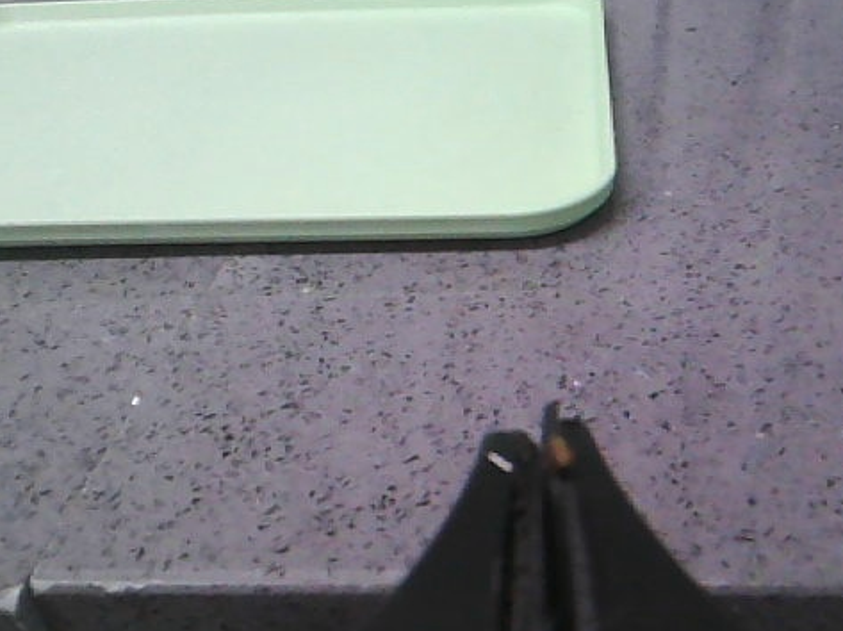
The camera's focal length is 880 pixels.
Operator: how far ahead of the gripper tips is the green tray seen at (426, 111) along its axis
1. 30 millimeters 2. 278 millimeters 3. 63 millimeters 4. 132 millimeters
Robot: 2
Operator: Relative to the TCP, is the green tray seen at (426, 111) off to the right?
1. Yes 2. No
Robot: 2
